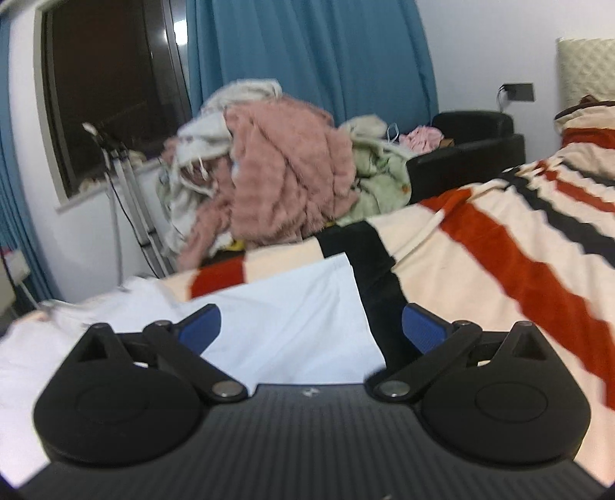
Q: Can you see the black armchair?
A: Yep
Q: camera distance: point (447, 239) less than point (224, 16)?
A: Yep
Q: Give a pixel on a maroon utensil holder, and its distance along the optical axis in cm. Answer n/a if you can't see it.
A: n/a
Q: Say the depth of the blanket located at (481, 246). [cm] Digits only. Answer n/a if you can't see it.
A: 32.4
